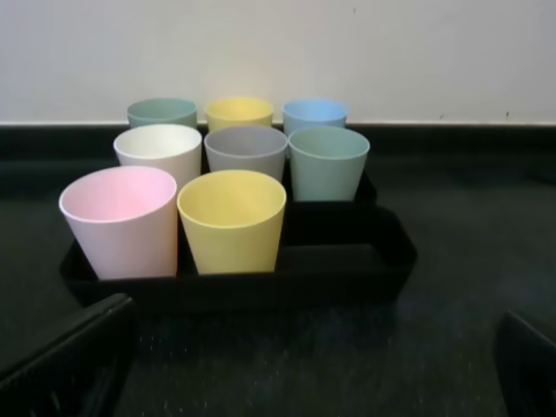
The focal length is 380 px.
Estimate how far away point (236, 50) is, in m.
0.435
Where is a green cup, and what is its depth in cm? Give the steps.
Location: (326, 163)
Edge pixels: (291, 163), (364, 163)
Apparent size = 364 − 291 = 73 px
Actual size ≈ 6.5 cm
Distance from the camera = focal length × actual size ÷ apparent size = 380 × 6.5 ÷ 73 = 33.8 cm
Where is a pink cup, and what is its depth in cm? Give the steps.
Location: (117, 207)
Edge pixels: (118, 167), (118, 278)
Apparent size = 278 − 167 = 111 px
Actual size ≈ 8.3 cm
Distance from the camera = focal length × actual size ÷ apparent size = 380 × 8.3 ÷ 111 = 28.4 cm
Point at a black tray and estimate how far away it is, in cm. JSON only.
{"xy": [346, 250], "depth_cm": 34.7}
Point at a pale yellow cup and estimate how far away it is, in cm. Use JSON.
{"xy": [231, 202], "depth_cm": 29.5}
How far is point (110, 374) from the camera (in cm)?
9.2
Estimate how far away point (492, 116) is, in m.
0.523
